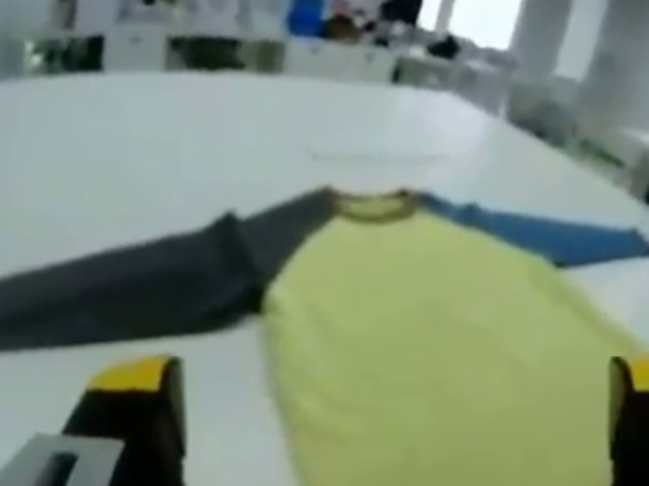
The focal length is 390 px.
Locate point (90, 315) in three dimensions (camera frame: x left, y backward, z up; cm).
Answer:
(19.4, -27.4, -6.3)

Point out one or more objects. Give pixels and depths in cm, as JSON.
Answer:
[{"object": "white table", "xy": [66, 165], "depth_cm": 46.5}]

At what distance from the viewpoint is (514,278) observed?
394 mm

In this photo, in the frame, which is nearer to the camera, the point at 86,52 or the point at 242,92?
the point at 242,92

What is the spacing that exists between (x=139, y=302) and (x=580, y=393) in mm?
379

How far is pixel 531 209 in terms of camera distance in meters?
0.57

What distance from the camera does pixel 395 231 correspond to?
44.9cm

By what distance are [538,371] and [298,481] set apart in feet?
0.71

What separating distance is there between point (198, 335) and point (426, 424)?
0.591 ft

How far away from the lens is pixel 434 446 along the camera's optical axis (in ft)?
0.75

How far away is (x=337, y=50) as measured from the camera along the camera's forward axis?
7.548 ft

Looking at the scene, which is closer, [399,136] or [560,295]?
[560,295]

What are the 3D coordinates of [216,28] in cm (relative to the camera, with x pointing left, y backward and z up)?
(71.8, -207.4, 128.1)

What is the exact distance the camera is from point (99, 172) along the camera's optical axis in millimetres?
463

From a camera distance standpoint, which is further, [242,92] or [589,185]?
[242,92]

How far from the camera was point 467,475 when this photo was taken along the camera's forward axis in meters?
0.21

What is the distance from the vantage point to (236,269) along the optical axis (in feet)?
1.16

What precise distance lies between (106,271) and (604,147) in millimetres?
5388
